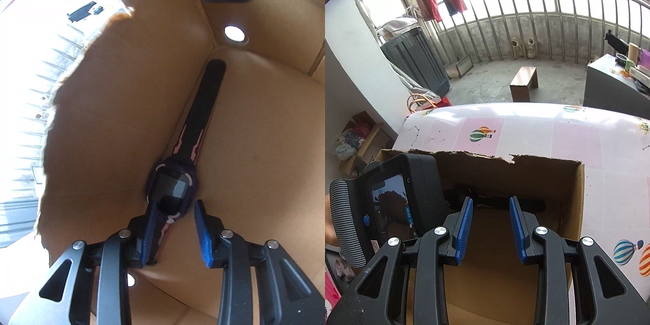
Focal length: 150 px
[INFO] distance between the cardboard box at <285, 175> and the point at <264, 164>: 2.5cm
[INFO] the cardboard box at <285, 175> camera range: 10.9cm
[INFO] 3D dist the watch at <173, 186> to the point at <227, 240>: 7.9cm
[INFO] the watch at <173, 186> camera range: 14.5cm
[INFO] the point at <197, 258>–the point at <234, 96> distance: 17.8cm
[INFO] which farther the point at <227, 240> vs the point at <234, 96>: the point at <234, 96>
[INFO] depth reading for the point at <173, 158>: 15.2cm
